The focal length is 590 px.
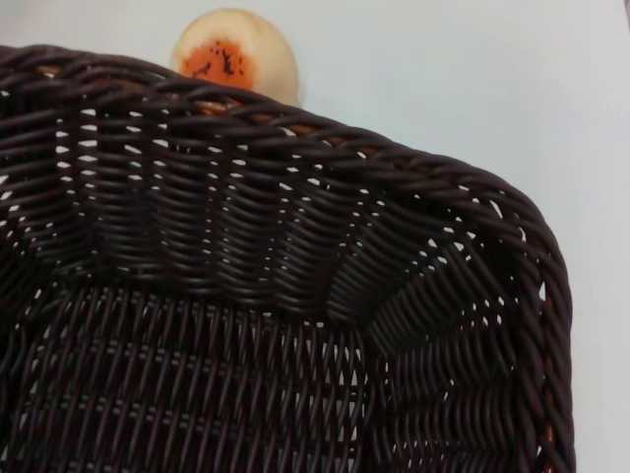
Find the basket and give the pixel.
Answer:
(246, 295)

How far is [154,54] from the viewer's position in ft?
1.063

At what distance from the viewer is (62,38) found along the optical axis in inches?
12.62

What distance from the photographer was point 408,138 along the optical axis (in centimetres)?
33.7

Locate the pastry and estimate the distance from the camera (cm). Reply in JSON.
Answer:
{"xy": [235, 56], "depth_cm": 25.3}

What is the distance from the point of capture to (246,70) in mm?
253
